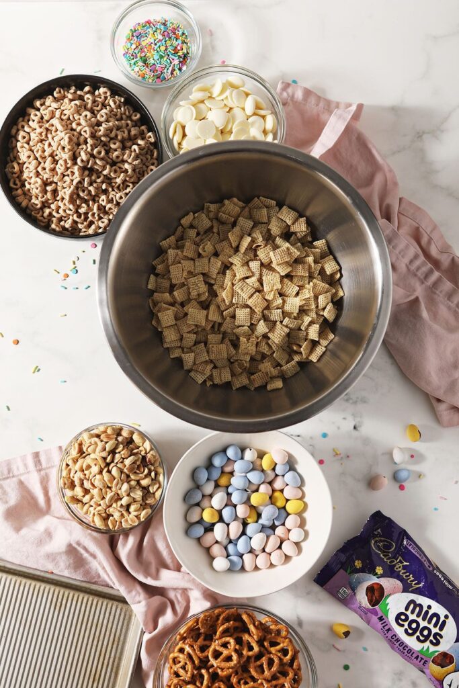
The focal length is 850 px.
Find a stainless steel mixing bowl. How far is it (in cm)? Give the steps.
Location: (242, 184)
Endpoints: (98, 289), (390, 271)
Size in the image = √((390 - 98)² + (289 - 271)²) = 293 px
Real size ≈ 28.9 cm
Depth = focal length · real size / size in the image = 850 · 28.9 / 293 = 83.8 cm
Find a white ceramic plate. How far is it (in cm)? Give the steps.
Location: (201, 554)
Endpoints: (166, 529), (331, 504)
Size in the image = √((331 - 166)² + (529 - 504)²) = 167 px
Real size ≈ 18.6 cm
Depth = focal length · real size / size in the image = 850 · 18.6 / 167 = 94.7 cm
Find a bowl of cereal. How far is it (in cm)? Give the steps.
Location: (244, 287)
Endpoints: (99, 306), (389, 268)
Size in the image = √((389 - 99)² + (306 - 268)²) = 292 px
Real size ≈ 30.2 cm
Depth = focal length · real size / size in the image = 850 · 30.2 / 292 = 87.9 cm
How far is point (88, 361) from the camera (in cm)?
99.7
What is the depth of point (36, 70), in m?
0.996
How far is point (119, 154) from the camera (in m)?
0.926
